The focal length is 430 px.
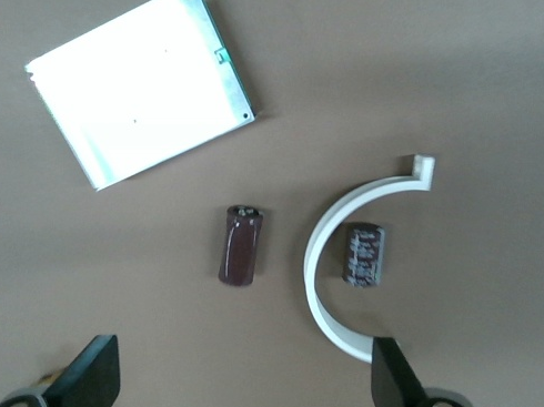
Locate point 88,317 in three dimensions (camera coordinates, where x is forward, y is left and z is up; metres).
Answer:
(0.393, 0.168, -0.105)

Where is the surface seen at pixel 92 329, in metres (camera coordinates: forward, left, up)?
(0.397, 0.166, -0.117)

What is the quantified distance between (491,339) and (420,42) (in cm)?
27.3

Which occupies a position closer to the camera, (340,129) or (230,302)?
(340,129)

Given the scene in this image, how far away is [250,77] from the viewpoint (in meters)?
0.33

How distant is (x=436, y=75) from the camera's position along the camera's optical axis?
12.95 inches

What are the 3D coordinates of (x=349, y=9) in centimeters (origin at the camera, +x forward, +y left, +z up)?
(31.6, -5.7, 14.4)

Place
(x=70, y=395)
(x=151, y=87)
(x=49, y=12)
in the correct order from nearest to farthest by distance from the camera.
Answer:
(x=70, y=395) → (x=151, y=87) → (x=49, y=12)

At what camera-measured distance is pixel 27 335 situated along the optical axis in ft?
1.31

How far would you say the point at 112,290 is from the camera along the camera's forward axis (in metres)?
0.39

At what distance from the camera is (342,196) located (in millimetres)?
357

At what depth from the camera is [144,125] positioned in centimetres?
30.5

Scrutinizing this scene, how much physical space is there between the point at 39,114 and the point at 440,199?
1.094 ft

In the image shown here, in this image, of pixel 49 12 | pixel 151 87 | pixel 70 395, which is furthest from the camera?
pixel 49 12

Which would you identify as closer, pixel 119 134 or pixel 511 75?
pixel 119 134

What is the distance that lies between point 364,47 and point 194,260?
0.22 metres

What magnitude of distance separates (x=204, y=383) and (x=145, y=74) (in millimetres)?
287

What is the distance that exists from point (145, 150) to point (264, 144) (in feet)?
0.30

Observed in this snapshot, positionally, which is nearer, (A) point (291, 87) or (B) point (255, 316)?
(A) point (291, 87)

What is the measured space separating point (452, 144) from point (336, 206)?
0.344 ft

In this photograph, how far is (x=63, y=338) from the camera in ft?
1.31

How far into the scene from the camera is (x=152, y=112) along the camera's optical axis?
0.990 ft

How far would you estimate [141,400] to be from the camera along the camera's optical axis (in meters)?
0.42
